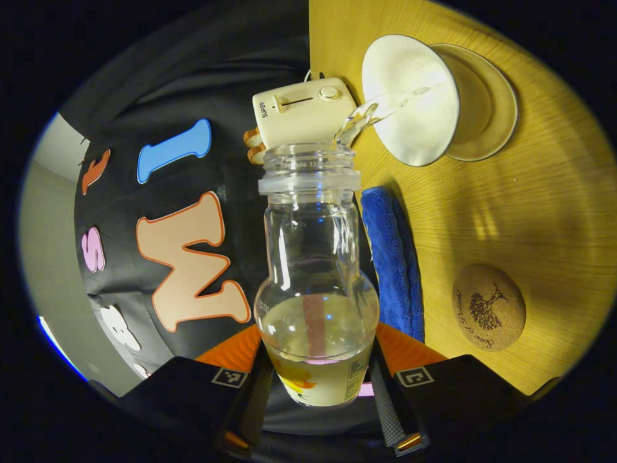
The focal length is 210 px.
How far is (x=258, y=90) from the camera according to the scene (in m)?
0.423

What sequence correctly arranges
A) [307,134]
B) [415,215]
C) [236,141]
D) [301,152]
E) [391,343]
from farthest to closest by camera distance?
[236,141]
[307,134]
[415,215]
[391,343]
[301,152]

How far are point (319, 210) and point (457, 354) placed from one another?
24.6cm

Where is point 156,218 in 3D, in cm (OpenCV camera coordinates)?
(-40.9, -4.0, 44.2)

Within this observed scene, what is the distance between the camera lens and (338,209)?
0.249 feet

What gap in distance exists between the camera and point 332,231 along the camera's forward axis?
77mm

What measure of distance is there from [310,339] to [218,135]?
1.731ft

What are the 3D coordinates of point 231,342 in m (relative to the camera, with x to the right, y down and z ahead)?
(-0.045, 0.071, 0.096)

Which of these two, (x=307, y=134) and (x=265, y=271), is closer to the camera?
(x=307, y=134)

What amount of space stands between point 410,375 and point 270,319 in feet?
0.220

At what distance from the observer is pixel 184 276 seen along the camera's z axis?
0.454m

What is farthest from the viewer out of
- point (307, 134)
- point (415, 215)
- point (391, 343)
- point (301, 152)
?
point (307, 134)

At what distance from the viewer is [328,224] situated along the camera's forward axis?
0.076 m

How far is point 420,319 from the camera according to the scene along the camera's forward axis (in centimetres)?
23.4

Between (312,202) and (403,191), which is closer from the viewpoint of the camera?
(312,202)

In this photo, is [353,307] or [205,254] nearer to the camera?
[353,307]

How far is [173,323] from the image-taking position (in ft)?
1.476

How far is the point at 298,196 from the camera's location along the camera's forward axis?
73 millimetres

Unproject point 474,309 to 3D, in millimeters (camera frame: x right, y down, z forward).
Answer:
(123, 66, 105)

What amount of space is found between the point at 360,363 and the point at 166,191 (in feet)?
1.890

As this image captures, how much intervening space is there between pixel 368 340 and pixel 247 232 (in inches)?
16.39

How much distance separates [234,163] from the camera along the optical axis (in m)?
0.436

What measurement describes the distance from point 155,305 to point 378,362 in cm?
65.3
